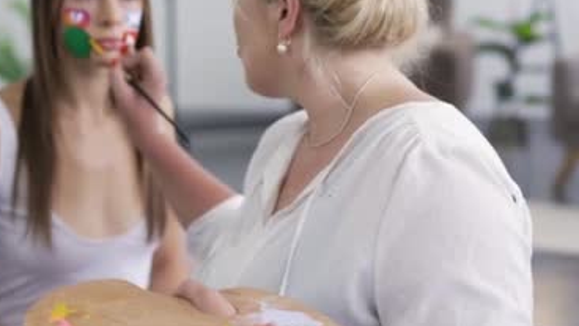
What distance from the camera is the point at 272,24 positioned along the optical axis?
4.65 feet

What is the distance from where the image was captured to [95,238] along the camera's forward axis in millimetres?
2106

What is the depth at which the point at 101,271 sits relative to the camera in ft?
6.87

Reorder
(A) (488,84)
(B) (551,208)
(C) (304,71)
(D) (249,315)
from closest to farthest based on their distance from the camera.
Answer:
(D) (249,315) < (C) (304,71) < (B) (551,208) < (A) (488,84)

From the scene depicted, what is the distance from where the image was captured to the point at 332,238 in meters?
1.34

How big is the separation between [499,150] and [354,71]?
192 inches

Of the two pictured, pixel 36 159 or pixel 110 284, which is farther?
pixel 36 159

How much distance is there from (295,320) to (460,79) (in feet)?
16.2

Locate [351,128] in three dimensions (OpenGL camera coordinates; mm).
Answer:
(69, 39, -1425)

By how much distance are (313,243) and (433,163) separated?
0.56ft

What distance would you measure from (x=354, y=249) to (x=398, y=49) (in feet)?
0.89

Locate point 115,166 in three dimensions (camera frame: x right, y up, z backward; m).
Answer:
(-0.29, -0.01, -2.17)

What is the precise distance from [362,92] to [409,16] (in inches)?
3.9

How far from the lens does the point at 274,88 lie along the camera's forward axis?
58.2 inches

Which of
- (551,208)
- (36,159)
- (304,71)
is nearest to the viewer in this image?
(304,71)

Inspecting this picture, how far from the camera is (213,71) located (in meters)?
7.65

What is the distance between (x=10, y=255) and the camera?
2.06 meters

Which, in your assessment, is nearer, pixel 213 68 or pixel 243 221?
pixel 243 221

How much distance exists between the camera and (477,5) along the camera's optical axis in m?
7.45

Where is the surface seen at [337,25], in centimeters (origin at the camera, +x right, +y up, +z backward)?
(5, 15, -138)

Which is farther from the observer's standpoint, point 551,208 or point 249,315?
point 551,208

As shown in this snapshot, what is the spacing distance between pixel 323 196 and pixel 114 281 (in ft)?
0.89

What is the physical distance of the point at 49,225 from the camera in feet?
6.72
